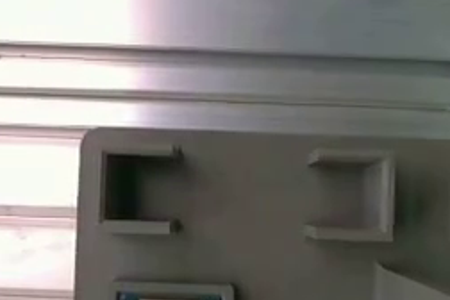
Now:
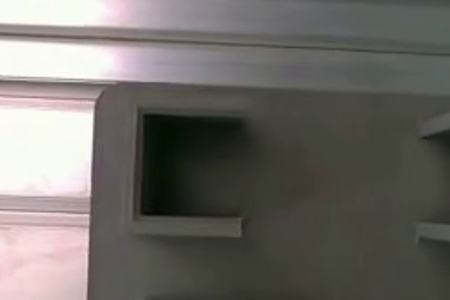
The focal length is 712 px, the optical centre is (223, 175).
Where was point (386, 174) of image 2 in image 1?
[283, 191]
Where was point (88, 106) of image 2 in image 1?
[76, 143]
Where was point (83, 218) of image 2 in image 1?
[71, 221]
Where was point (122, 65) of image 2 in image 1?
[100, 114]
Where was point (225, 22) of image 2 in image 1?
[172, 84]
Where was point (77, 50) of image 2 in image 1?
[69, 105]
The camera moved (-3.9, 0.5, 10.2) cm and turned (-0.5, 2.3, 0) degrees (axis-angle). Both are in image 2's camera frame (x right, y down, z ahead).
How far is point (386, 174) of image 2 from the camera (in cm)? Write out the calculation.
Same point in image 1: (283, 191)
Lens distortion: small
Corrected for the turn = (283, 191) rotated by (0.5, -2.3, 0) degrees = (254, 185)
Disparity in x = 254 − 386 = -132 px
Pixels from centre = 254 − 223 = 31 px
Depth = (focal length × move right − pixels from centre × move ahead) ÷ disparity = (712 × (-3.9) − 31 × 10.2) ÷ (-132) = (-2776.8 − 316.2) ÷ (-132) = -3093 ÷ (-132) = 23.4 cm
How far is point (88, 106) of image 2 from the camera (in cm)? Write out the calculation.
Same point in image 1: (76, 143)
Lens distortion: small
Corrected for the turn = (76, 143) rotated by (0.5, -2.3, 0) degrees = (46, 136)
Disparity in x = 46 − 88 = -42 px
Pixels from centre = 46 − 223 = -177 px
Depth = (focal length × move right − pixels from centre × move ahead) ÷ disparity = (712 × (-3.9) − (-177) × 10.2) ÷ (-42) = (-2776.8 − (-1805.4)) ÷ (-42) = -971.4 ÷ (-42) = 23.1 cm
